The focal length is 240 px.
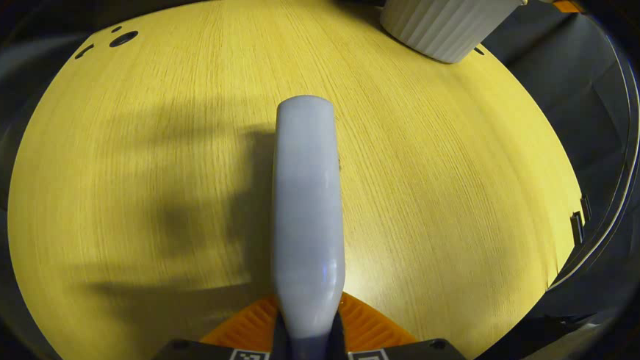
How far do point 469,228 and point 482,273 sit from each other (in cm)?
5.3

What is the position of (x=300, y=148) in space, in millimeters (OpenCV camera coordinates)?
(-10, -18, 116)

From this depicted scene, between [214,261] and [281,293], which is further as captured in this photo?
[214,261]

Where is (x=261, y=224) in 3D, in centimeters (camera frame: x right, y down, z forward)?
(-3.5, 3.1, 13.8)

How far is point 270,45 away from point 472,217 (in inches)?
10.80

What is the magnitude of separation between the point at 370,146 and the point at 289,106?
7.9cm

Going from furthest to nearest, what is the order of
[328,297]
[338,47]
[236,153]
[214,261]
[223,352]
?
[338,47], [236,153], [214,261], [328,297], [223,352]

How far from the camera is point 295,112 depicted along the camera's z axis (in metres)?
0.125

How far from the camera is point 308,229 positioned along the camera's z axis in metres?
0.101

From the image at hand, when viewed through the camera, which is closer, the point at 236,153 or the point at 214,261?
the point at 214,261

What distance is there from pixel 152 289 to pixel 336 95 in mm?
218

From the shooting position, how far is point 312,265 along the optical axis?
9.5cm

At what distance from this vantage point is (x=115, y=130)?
5.12 inches

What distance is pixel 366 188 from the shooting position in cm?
16.4

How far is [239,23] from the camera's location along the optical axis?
21.2 cm

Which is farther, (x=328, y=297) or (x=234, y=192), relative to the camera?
(x=234, y=192)

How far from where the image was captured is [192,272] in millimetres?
115

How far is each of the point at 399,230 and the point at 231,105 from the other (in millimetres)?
163

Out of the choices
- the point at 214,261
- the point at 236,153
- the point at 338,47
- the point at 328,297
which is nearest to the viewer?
the point at 328,297

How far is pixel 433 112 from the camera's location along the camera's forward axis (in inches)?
8.70

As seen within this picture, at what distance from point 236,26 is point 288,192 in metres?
0.250

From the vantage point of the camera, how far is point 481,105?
0.265m

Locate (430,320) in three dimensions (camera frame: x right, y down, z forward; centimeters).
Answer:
(8.8, 12.3, 13.8)
